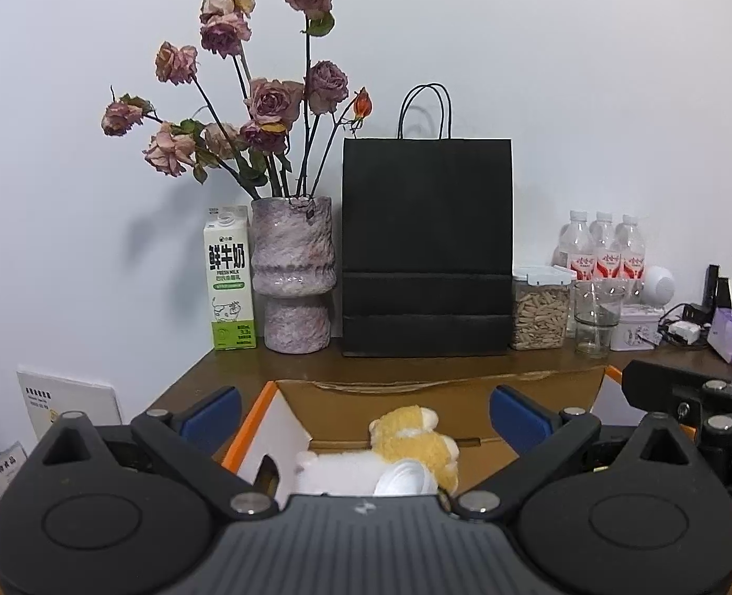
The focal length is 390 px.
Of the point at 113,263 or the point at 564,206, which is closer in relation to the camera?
the point at 564,206

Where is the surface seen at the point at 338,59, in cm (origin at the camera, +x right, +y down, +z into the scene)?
(-5.0, -42.4, 60.3)

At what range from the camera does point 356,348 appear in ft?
1.930

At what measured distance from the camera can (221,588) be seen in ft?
0.125

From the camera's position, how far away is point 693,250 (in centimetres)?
63.0

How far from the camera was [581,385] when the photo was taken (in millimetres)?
337

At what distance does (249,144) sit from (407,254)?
270 mm

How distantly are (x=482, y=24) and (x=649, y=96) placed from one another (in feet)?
1.253

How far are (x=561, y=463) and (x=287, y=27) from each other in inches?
30.44

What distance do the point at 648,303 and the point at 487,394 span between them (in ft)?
1.688

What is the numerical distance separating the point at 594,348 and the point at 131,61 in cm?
105.2

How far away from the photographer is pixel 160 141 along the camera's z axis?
42.8 cm

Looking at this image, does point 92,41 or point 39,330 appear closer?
point 92,41

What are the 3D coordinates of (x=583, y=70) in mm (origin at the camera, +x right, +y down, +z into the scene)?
(420, -435, 573)

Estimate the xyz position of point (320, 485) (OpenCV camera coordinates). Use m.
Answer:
(-0.031, 0.127, 0.242)

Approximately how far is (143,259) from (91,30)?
0.605 metres

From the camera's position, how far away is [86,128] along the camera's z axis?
2.129 ft

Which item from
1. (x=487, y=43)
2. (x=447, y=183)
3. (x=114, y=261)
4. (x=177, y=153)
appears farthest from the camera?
(x=114, y=261)

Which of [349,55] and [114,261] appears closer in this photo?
[349,55]

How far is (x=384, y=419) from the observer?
0.312 m

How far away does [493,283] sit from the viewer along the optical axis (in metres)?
0.557

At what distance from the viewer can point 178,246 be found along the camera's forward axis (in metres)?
0.695

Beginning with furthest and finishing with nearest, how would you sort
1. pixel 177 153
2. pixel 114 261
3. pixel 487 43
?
pixel 114 261 → pixel 487 43 → pixel 177 153
